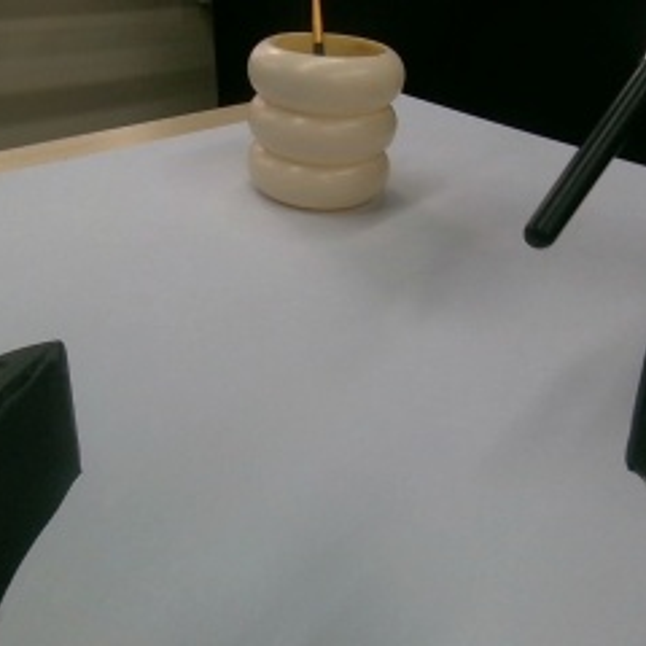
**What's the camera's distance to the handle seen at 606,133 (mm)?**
Depth: 203 mm.

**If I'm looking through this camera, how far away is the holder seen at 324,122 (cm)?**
36.6 cm from the camera.

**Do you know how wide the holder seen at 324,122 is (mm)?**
Roughly 99 mm.

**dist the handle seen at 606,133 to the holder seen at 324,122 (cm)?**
That's roughly 19.5 cm.

